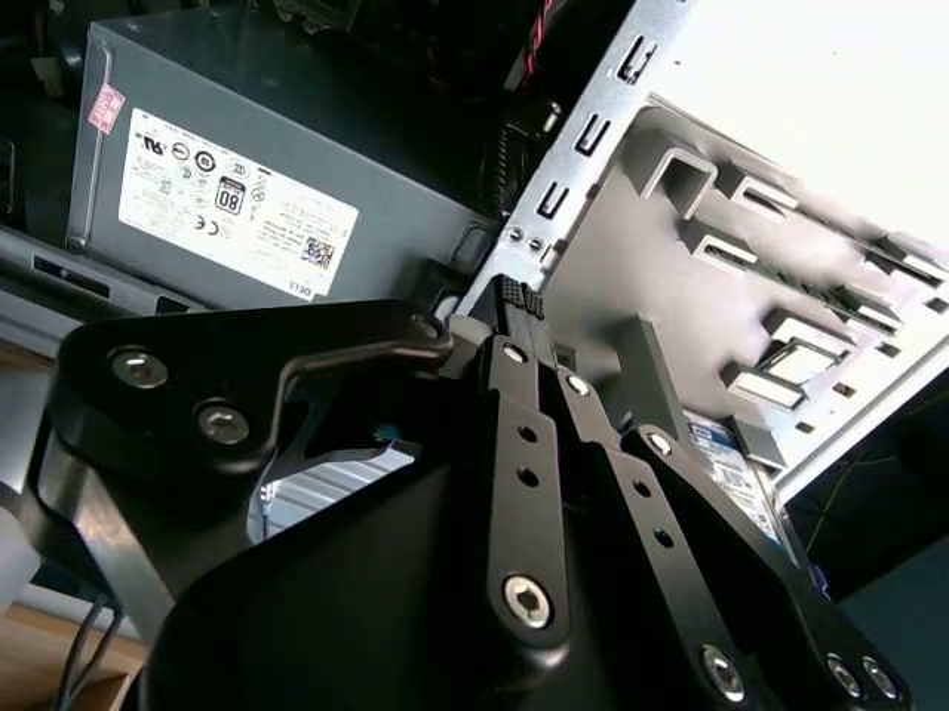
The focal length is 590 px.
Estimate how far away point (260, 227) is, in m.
0.20
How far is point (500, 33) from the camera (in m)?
0.29
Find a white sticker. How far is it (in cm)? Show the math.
Pixel: (202, 199)
Edge pixels: (126, 163), (340, 259)
Span in pixels = √((340 - 126)² + (259 - 163)²) = 235 px
Real span ≈ 7.7 cm
Depth = focal length × real span / span in pixels = 590 × 7.7 / 235 = 19.3 cm
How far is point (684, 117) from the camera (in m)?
0.32
